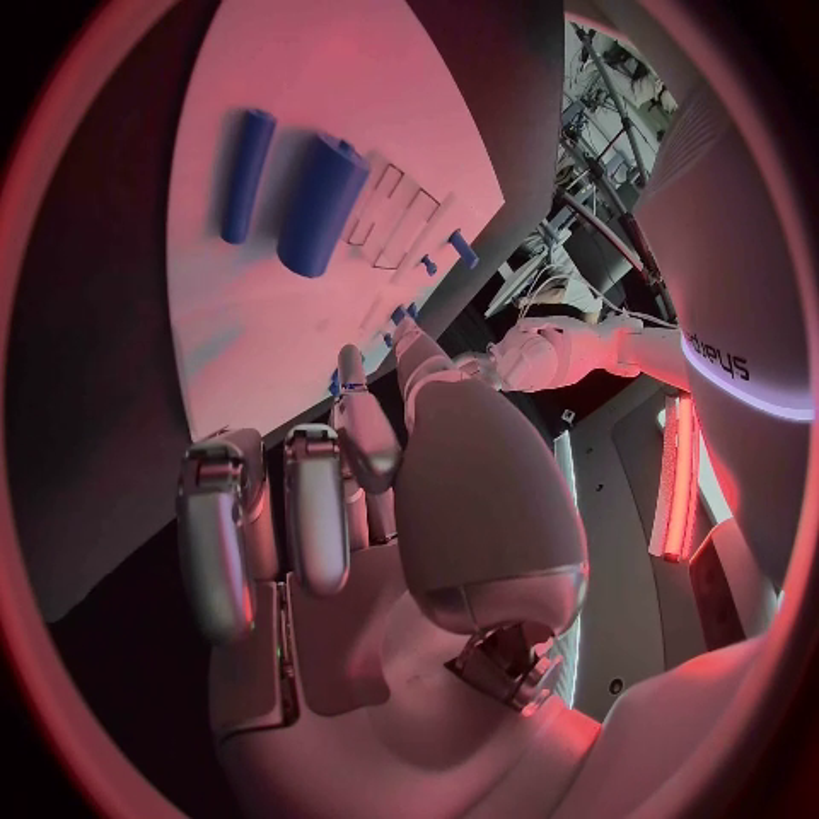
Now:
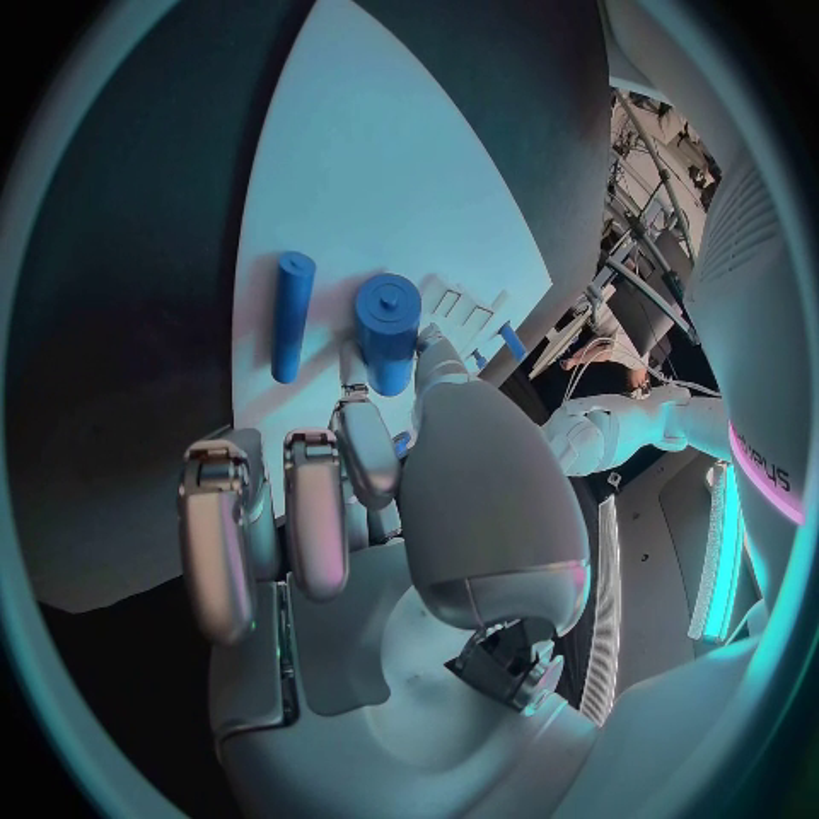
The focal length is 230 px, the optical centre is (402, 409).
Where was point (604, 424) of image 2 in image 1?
[557, 341]
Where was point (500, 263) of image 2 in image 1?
[448, 159]
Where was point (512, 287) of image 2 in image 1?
[462, 191]
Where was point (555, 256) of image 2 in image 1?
[507, 171]
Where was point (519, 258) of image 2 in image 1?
[468, 159]
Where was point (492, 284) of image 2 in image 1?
[440, 180]
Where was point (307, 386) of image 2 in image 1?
[251, 264]
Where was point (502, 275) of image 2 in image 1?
[450, 173]
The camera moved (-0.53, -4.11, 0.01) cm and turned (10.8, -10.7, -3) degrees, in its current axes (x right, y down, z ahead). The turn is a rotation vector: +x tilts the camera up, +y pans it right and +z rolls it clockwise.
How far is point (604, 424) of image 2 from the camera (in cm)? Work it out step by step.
Match in image 1: (557, 341)
Lens distortion: too large to triangulate
Estimated depth ~ 31.2 cm
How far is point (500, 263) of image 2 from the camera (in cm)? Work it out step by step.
Match in image 1: (448, 159)
Lens distortion: too large to triangulate
Estimated depth ~ 17.5 cm
